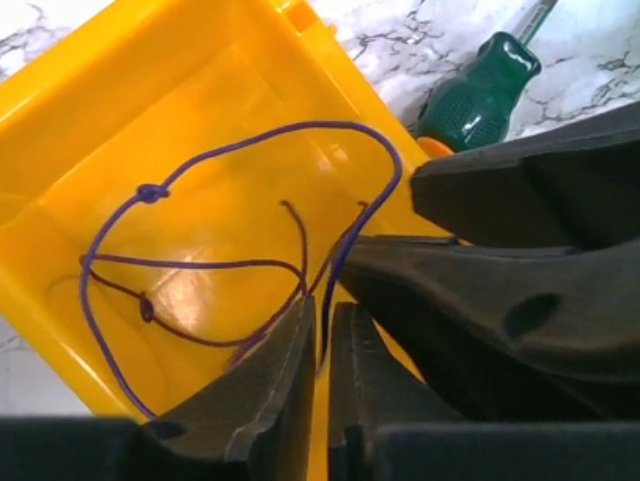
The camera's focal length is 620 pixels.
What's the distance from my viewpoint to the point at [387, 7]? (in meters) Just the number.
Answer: 0.259
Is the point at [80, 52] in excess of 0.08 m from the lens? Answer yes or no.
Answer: yes
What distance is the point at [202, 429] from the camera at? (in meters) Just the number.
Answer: 0.074
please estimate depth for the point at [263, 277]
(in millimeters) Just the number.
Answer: 250
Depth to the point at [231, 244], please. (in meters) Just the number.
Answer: 0.248
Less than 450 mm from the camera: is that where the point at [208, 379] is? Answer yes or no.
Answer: yes
